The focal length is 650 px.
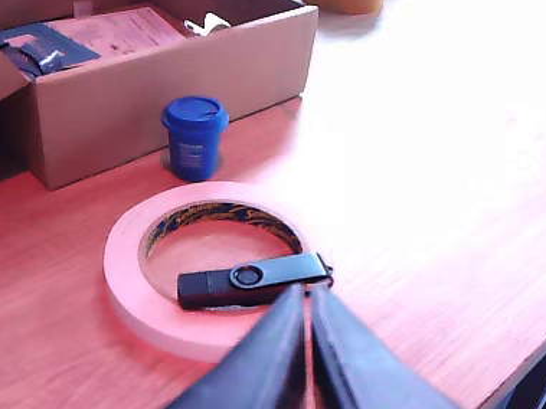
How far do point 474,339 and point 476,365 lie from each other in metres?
0.015

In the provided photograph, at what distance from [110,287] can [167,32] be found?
0.307 meters

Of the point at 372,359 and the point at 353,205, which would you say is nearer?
the point at 372,359

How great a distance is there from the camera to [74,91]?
1.097 ft

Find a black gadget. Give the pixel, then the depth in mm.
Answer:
[251, 277], 294 mm

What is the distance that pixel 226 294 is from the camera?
287 millimetres

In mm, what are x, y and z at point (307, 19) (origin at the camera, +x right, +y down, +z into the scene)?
(23, -124, 429)

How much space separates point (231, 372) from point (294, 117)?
367mm

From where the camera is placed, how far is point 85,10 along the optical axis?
548 mm

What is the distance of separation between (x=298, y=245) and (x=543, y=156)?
0.703 ft

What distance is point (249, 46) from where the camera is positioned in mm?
404

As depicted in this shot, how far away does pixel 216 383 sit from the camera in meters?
0.093

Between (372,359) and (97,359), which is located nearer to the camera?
(372,359)

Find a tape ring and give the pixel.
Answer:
[140, 291]

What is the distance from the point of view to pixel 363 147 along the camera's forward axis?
0.430m

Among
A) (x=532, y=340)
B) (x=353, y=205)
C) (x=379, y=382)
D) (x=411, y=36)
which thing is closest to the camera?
(x=379, y=382)

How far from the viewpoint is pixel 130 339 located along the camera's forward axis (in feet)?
0.944

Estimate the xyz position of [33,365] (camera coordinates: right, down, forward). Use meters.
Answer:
(-0.097, 0.065, 0.274)

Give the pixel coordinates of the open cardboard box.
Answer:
(173,78)

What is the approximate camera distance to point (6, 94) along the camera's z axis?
32.0 cm
